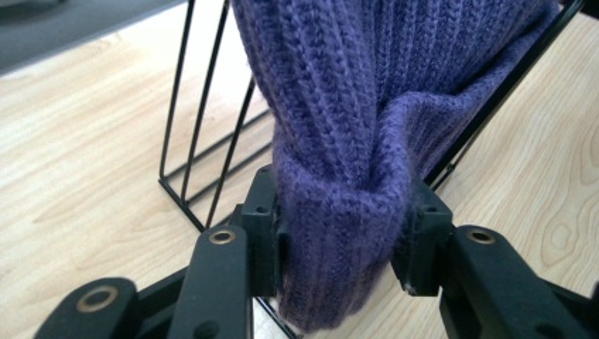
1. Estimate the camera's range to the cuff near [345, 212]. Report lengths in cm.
7
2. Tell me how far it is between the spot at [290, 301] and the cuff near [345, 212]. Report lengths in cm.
4
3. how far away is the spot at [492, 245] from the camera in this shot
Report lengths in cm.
6
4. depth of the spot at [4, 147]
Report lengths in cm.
26
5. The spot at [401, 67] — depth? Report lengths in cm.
8
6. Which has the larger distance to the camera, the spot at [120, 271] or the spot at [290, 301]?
spot at [120, 271]
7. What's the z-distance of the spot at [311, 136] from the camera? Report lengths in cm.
7
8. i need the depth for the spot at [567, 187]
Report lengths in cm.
26
